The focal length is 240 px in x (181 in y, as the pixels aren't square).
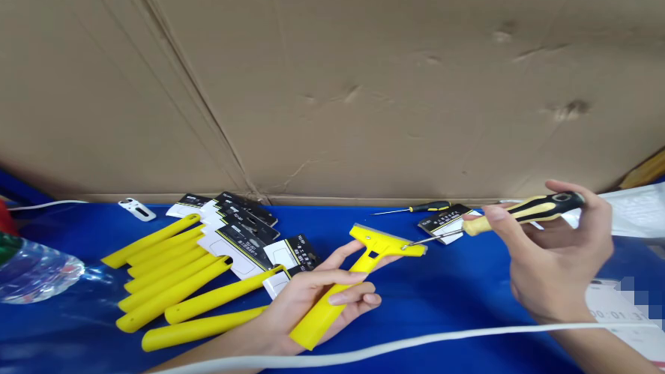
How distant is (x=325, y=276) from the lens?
24.1cm

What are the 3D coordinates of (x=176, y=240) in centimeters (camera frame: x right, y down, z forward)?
(-24.9, 11.5, 38.3)

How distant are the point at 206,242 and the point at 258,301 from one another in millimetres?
136

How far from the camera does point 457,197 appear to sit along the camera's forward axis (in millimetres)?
438

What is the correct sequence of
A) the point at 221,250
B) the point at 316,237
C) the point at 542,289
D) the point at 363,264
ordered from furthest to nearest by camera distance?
the point at 316,237 > the point at 221,250 > the point at 363,264 > the point at 542,289

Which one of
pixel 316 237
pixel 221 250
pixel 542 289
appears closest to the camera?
pixel 542 289

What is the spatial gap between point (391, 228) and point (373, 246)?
124 millimetres

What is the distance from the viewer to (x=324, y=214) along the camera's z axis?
452 millimetres

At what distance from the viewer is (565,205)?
7.76 inches

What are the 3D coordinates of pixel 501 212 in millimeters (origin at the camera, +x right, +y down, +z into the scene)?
(160, 32, 212)

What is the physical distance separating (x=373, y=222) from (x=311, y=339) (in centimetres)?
26.0

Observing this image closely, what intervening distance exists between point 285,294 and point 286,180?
24.5 centimetres

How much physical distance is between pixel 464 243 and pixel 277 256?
30.5 cm

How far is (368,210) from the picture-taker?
1.490 ft

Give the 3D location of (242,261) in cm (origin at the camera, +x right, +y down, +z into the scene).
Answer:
(-13.2, 14.5, 34.1)

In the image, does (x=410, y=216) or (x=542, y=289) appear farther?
(x=410, y=216)

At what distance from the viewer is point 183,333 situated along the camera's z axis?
254 millimetres

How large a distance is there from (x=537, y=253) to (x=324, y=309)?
0.210 meters

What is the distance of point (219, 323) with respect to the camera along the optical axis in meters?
0.257

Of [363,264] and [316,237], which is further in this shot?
[316,237]

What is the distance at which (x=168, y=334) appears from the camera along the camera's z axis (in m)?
0.255

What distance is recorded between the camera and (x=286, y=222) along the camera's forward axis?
0.433 meters
